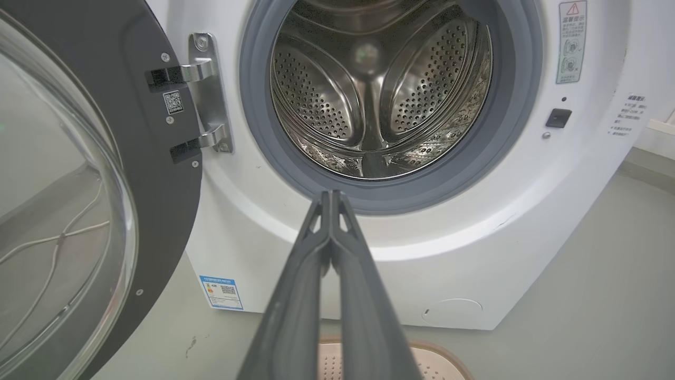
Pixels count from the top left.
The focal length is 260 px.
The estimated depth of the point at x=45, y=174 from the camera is 19.1 centimetres.
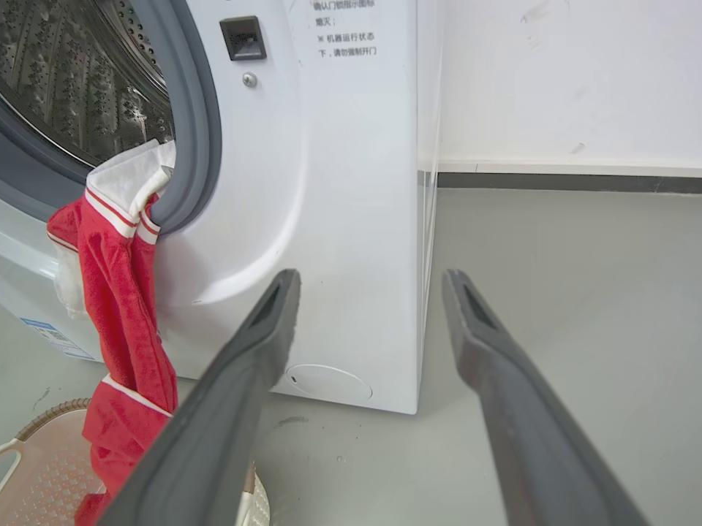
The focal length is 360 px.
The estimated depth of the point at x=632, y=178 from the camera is 77.2 centimetres.
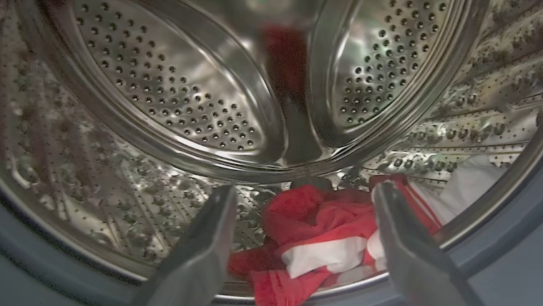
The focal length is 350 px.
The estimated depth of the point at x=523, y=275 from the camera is 18.8 centimetres.
